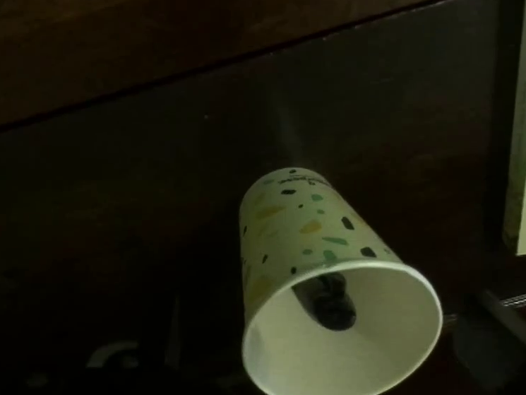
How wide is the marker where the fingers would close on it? 16 mm
